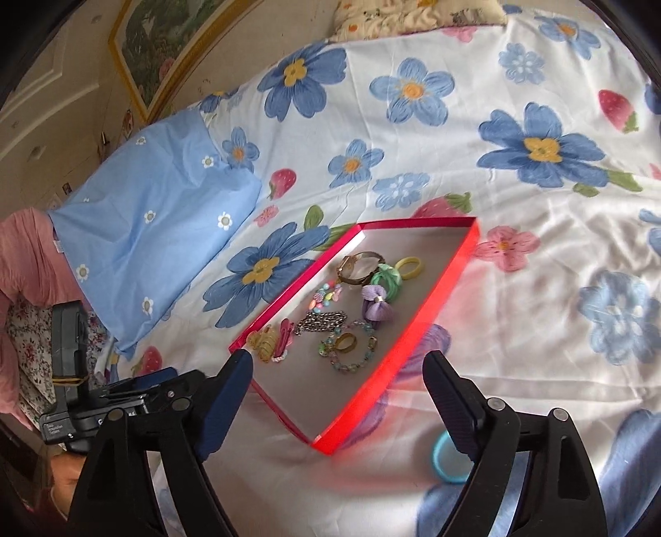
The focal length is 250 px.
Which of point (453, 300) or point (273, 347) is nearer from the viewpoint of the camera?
point (453, 300)

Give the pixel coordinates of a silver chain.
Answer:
(322,320)

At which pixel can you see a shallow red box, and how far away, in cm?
(437, 298), 21.4 cm

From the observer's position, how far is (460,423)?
0.071 meters

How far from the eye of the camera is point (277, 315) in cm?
35.1

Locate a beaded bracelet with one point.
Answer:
(351, 351)

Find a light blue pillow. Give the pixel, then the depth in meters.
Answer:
[157,215], 0.667 meters

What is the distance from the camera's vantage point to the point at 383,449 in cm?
14.4

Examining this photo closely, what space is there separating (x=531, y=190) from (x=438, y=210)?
0.157 meters

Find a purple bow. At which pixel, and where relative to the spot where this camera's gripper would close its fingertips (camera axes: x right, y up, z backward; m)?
(376, 308), offset (0.039, 0.012, -0.117)

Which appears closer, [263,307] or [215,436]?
[215,436]

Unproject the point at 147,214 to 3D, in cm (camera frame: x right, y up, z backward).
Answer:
(-62.1, 22.7, -65.2)

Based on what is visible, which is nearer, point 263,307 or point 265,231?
point 263,307

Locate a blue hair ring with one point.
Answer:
(444, 460)

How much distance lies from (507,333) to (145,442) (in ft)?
0.770

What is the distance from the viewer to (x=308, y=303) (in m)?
0.351

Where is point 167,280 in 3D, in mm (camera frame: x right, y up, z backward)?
(-430, 7, -555)

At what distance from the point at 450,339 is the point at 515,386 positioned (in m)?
0.073

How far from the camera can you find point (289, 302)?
36.0cm

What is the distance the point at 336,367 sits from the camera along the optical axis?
23.2cm

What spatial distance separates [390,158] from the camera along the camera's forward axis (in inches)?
19.84

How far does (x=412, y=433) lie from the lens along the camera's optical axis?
0.476 ft

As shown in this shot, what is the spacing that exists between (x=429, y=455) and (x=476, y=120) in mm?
564
